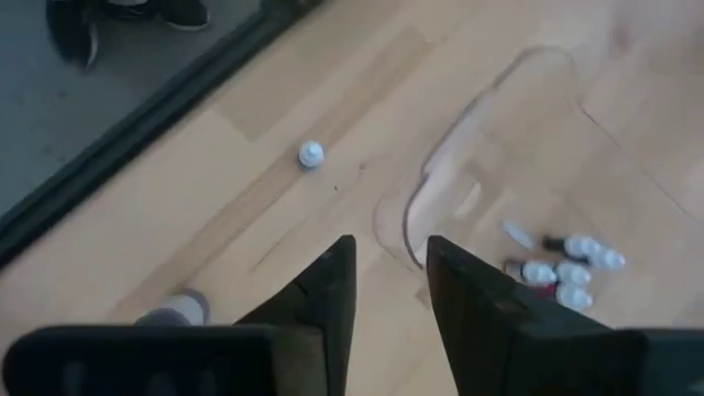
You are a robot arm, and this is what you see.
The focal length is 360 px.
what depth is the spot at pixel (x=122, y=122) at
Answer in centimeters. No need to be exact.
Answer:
26 centimeters
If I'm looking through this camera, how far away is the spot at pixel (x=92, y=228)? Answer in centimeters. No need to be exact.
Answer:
25 centimeters
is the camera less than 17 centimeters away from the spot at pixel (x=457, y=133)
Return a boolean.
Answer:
false
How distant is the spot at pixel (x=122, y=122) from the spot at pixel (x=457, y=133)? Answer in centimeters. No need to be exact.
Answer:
27 centimeters
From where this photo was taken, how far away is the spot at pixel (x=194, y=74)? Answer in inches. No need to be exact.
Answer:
11 inches
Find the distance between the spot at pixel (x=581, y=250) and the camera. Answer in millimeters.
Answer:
300 millimeters
